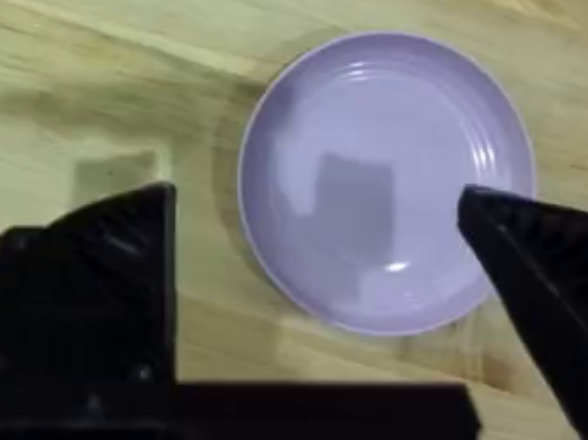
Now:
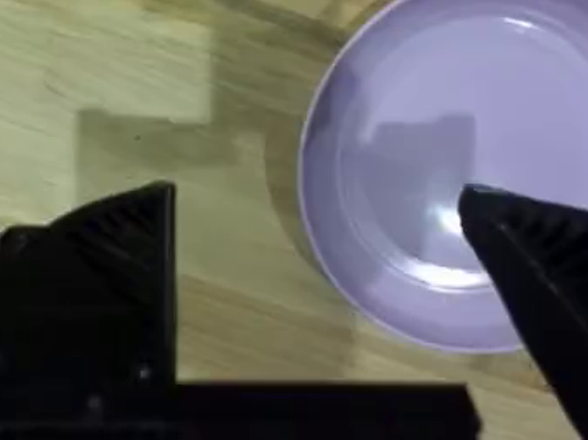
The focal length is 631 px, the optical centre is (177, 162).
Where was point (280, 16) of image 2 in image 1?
[218, 75]
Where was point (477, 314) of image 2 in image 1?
[398, 306]
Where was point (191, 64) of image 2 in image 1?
[152, 113]
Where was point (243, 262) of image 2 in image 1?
[201, 272]
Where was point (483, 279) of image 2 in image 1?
[395, 276]
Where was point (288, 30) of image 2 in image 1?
[225, 85]
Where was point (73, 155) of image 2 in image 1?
[60, 188]
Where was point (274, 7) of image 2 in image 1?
[213, 69]
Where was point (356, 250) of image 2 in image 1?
[291, 255]
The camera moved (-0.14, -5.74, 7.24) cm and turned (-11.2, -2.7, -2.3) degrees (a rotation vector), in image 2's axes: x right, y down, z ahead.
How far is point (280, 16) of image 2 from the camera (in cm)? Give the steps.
In image 1: (218, 75)
Lens distortion: small
Without the rotation = (218, 75) rotated by (11.2, 2.7, 2.3) degrees = (257, -54)
Disparity in y = -54 − 16 = -70 px
Pixels from centre = -54 − 162 = -216 px
Depth = (focal length × move down − pixels from centre × move ahead) / disparity = (631 × (-5.74) − (-216) × 7.24) / (-70) = (-3621.94 − (-1563.84)) / (-70) = -2058.1 / (-70) = 29.4 cm
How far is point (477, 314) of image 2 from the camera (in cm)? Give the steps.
In image 1: (398, 306)
Lens distortion: small
Without the rotation = (398, 306) rotated by (11.2, 2.7, 2.3) degrees = (422, 191)
Disparity in y = 191 − 314 = -123 px
Pixels from centre = 191 − 162 = 29 px
Depth = (focal length × move down − pixels from centre × move ahead) / disparity = (631 × (-5.74) − 29 × 7.24) / (-123) = (-3621.94 − 209.96) / (-123) = -3831.9 / (-123) = 31.2 cm
